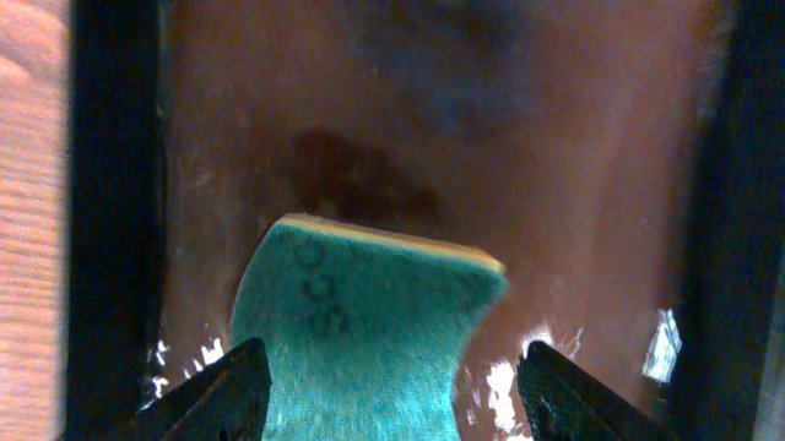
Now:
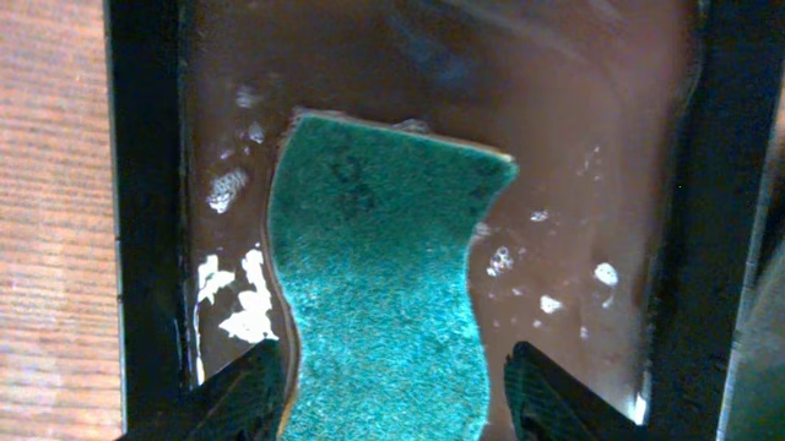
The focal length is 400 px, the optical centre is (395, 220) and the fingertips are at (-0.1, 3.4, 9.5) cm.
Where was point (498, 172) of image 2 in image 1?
[487, 283]
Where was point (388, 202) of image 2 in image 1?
[363, 323]
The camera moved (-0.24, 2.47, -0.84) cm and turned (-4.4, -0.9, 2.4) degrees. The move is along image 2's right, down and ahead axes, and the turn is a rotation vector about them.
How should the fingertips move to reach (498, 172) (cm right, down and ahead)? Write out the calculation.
In image 1: (487, 283)
Lens distortion: small
Without the rotation = (487, 283) rotated by (4.4, 0.9, -2.4) degrees = (495, 248)
Parallax in y = 248 - 172 = 76 px
Pixels from centre = 248 - 220 = 28 px
Depth = (focal length * move down - pixels from centre * move ahead) / parallax = (400 * 2.47 - 28 * (-0.84)) / 76 = (988 - (-23.52)) / 76 = 1011.52 / 76 = 13.3 cm
Right of the camera = (x - centre x) * depth / focal length = (498 - 395) * 13.3 / 400 = 3.4 cm
Down from the camera = (y - centre y) * depth / focal length = (172 - 220) * 13.3 / 400 = -1.6 cm
Offset = (right, down, depth) - fingertips = (3.4, -1.6, 13.3) - (-0.1, 3.4, 9.5) = (3.5, -5.0, 3.8) cm
If I closed now, would that point be between the fingertips? no
